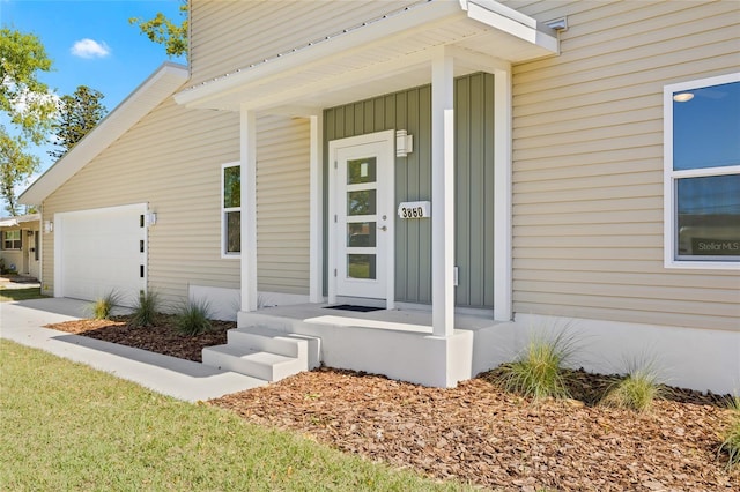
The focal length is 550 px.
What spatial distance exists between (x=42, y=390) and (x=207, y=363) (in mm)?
1619

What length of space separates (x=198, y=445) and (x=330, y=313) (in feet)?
9.88

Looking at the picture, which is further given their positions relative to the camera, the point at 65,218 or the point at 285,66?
the point at 65,218

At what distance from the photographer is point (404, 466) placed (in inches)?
130

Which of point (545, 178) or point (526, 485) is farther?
point (545, 178)

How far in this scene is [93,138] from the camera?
39.3 ft

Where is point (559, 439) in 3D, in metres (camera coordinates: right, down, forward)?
(1.25, 1.28, 3.62)

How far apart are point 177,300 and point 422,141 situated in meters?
6.33

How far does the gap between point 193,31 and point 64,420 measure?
826 cm

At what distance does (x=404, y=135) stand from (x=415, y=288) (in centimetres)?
185

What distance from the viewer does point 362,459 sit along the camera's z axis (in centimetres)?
340

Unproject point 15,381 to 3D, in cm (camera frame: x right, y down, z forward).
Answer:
(-345, 132, 533)

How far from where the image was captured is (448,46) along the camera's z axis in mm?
4844

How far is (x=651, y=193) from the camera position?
4.77 metres

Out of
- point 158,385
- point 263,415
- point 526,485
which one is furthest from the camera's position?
point 158,385

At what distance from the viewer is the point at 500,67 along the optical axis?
17.9 feet

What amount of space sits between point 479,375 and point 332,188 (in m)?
3.49

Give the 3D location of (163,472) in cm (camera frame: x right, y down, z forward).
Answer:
(-121, 134, 321)

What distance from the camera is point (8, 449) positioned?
3.59 metres

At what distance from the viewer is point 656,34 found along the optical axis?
188 inches

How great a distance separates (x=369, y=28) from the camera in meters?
4.73

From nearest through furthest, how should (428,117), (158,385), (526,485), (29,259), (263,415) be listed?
(526,485), (263,415), (158,385), (428,117), (29,259)

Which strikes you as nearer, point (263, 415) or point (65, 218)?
point (263, 415)
